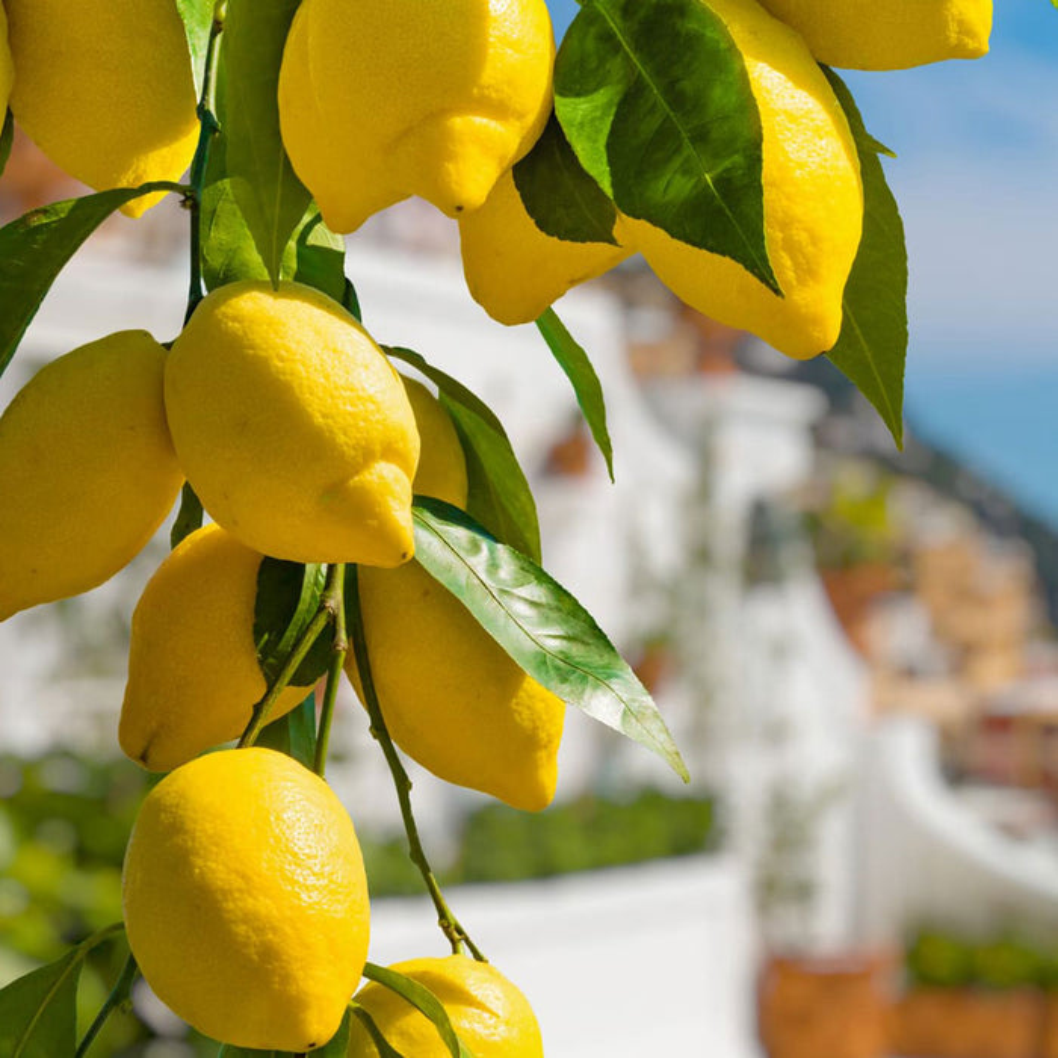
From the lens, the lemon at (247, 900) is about 26 inches away.
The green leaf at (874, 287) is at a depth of 28 inches.
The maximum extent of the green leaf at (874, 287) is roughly 4 inches.
